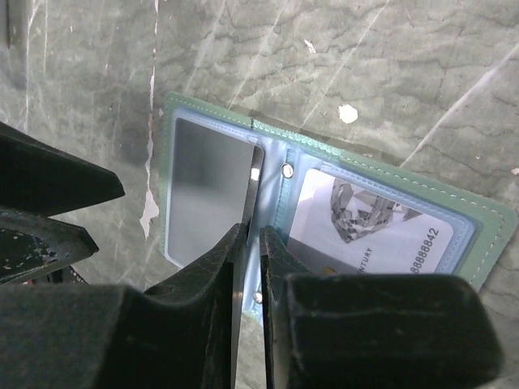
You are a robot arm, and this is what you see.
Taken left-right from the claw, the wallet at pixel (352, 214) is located 3.6 cm right.
